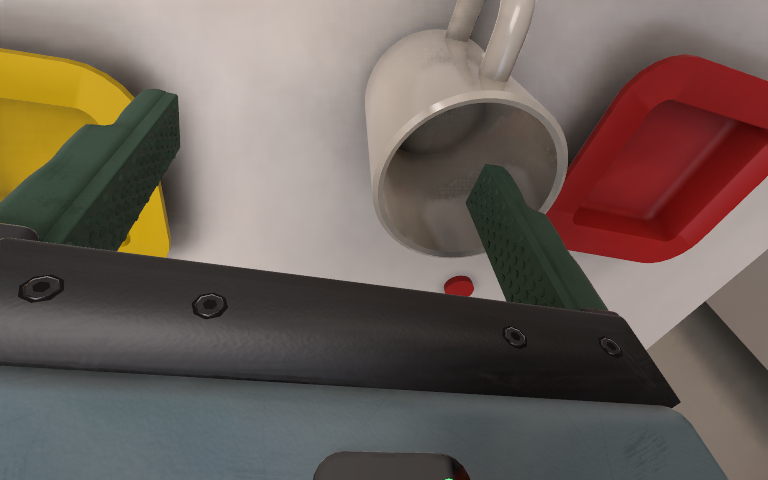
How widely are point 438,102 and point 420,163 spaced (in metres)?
0.100

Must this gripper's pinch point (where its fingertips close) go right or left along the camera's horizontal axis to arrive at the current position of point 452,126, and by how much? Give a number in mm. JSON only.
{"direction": "right", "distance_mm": 56}

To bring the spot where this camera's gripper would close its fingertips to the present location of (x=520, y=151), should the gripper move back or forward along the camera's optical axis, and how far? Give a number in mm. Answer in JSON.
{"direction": "forward", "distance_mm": 35}

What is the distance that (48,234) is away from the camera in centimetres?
7.4

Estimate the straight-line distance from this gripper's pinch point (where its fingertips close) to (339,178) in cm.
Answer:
10.3

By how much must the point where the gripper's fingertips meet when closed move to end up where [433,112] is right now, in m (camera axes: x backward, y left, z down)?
(0.017, -0.033, -0.011)

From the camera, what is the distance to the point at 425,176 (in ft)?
0.723

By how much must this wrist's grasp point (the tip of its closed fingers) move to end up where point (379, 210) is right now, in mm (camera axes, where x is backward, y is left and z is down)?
(-8, -14, 20)

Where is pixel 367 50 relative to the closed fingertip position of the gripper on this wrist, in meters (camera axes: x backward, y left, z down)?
(-0.054, -0.008, -0.065)

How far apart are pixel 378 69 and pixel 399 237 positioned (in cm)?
8.7

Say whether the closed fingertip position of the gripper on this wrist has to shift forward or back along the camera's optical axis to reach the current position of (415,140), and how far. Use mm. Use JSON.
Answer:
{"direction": "forward", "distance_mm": 83}

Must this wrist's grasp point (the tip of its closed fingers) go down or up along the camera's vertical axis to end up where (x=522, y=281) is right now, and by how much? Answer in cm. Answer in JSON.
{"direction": "down", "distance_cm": 4.4}

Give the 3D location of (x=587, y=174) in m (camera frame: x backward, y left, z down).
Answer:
(-0.229, -0.118, -0.038)

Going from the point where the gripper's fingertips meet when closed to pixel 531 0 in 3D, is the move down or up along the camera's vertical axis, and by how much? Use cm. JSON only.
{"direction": "up", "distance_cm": 4.4}

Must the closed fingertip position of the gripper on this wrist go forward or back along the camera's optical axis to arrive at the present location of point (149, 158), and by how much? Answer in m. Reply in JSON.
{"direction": "back", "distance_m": 0.039}

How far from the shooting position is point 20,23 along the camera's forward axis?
0.181m

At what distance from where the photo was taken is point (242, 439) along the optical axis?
0.146 feet

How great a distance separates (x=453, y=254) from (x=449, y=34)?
10.0cm

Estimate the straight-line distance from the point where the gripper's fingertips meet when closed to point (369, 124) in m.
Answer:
0.037

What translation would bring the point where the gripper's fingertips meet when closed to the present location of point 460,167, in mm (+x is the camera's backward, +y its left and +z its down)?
(-73, -59, -9)
